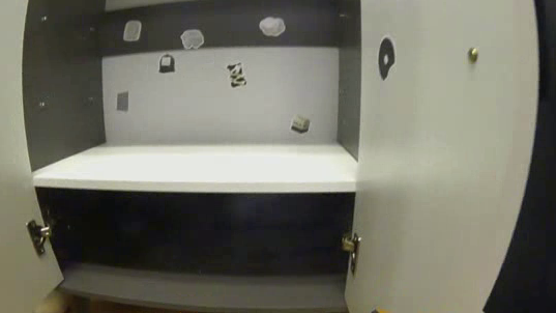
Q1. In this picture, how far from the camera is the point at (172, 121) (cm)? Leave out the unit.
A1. 72.6

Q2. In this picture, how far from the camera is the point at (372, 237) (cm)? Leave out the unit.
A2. 34.2

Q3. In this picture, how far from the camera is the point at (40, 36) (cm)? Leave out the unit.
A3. 40.7

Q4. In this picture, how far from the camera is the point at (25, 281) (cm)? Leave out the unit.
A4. 33.6

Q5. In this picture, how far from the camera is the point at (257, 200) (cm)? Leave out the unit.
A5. 72.7

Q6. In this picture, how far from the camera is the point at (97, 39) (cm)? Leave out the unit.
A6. 60.7

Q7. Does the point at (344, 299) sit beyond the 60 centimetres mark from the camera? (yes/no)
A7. No.

